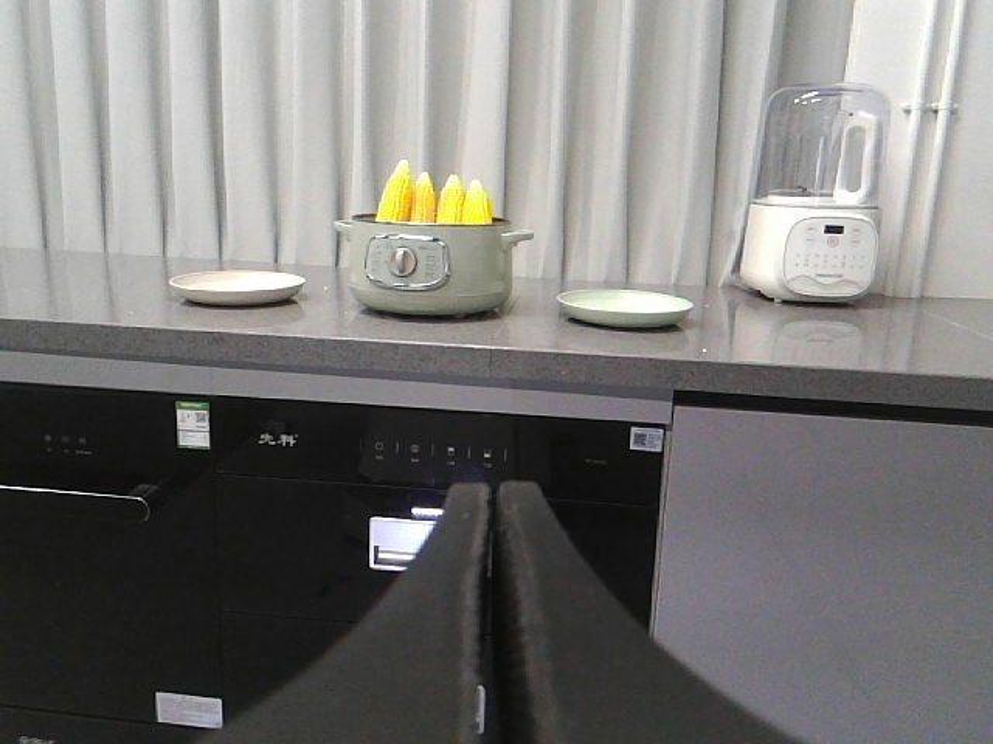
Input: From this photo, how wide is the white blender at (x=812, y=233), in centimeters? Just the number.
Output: 21.2
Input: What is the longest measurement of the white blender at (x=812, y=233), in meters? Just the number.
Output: 0.357
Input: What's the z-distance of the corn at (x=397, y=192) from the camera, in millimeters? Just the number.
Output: 1169
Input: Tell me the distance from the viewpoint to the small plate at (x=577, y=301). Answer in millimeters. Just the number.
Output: 1182
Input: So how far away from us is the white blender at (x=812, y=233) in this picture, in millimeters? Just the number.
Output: 1272
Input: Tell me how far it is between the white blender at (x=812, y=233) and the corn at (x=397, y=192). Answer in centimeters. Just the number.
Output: 67.5
